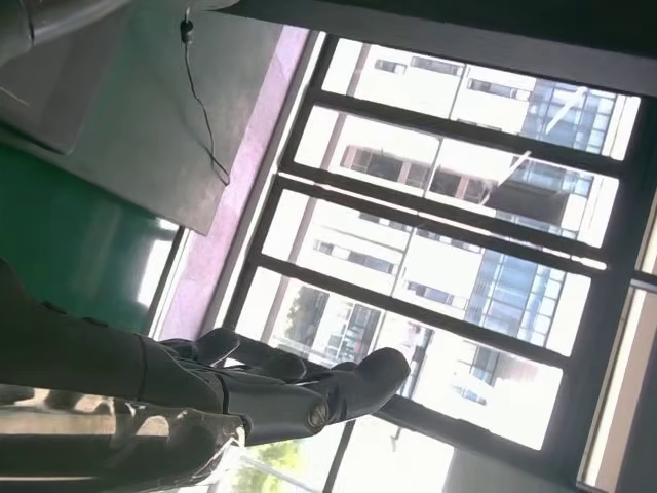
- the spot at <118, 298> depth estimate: 0.60 m
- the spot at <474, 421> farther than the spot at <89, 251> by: 1.74 m
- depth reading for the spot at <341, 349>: 2.45 m
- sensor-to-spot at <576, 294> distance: 2.30 m
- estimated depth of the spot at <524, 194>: 2.47 m
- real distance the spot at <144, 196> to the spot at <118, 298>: 0.16 m
